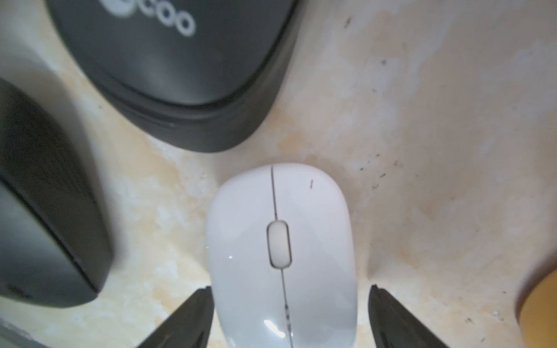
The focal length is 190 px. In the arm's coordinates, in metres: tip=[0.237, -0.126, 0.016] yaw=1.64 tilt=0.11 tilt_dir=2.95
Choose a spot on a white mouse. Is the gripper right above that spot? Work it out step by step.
White mouse: at (281, 247)
Spot straight below the gripper: (284, 283)
Offset right in the image ≈ -0.002 m
Offset up in the image ≈ 0.036 m
Image right, in the arm's axes = (cos(yaw), sin(yaw)) = (cos(1.64), sin(1.64)) = (-0.069, 0.998)
Image up, in the arm's axes = (-sin(yaw), cos(yaw)) = (-0.998, -0.069)
Move = offset right · image right + offset up · image up = -0.002 · (-0.069, 0.998) + 0.036 · (-0.998, -0.069) = (-0.036, -0.004) m
Target = tip + move = (0.237, -0.126) + (-0.036, -0.004) = (0.201, -0.130) m
Distance to move = √((-0.036)² + (-0.004)²) = 0.036 m
Lined up (within 0.02 m)? 0.036 ≥ 0.02, so no
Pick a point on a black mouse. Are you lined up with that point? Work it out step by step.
Black mouse: at (55, 236)
Spot straight below the gripper: (284, 283)
Offset right in the image ≈ -0.087 m
Offset up in the image ≈ 0.038 m
Image right, in the arm's axes = (cos(yaw), sin(yaw)) = (cos(1.64), sin(1.64)) = (-0.069, 0.998)
Image up, in the arm's axes = (-sin(yaw), cos(yaw)) = (-0.998, -0.069)
Move = offset right · image right + offset up · image up = -0.087 · (-0.069, 0.998) + 0.038 · (-0.998, -0.069) = (-0.032, -0.089) m
Target = tip + move = (0.237, -0.126) + (-0.032, -0.089) = (0.205, -0.215) m
Distance to move = √((-0.032)² + (-0.089)²) = 0.095 m
Lined up (within 0.02 m)? 0.095 ≥ 0.02, so no
